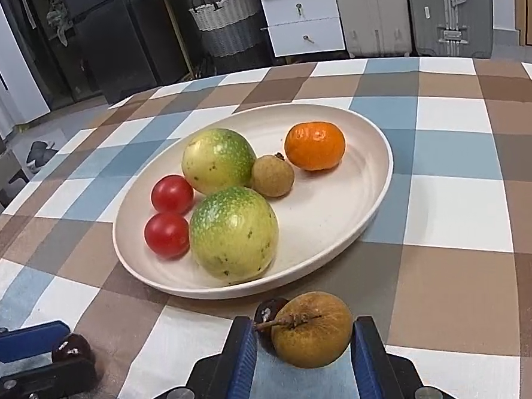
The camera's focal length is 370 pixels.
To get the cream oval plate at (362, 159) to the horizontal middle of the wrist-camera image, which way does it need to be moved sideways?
left
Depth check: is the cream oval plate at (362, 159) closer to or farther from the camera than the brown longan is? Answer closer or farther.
farther
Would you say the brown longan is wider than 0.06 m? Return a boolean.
false
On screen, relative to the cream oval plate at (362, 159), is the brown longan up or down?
down
